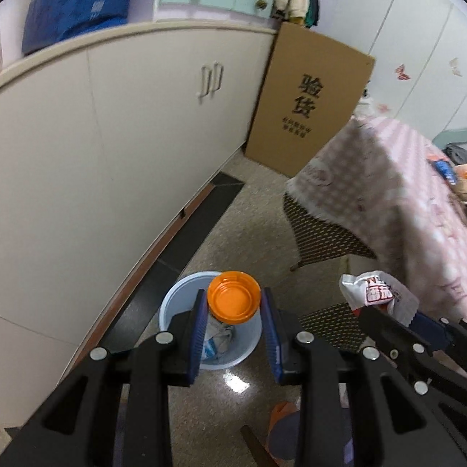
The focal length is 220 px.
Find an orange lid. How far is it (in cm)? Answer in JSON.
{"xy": [233, 294], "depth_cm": 12.3}
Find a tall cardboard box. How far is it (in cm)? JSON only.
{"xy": [317, 78], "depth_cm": 73.4}
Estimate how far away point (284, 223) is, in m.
1.035
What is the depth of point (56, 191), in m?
0.287
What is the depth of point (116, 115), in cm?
32.6
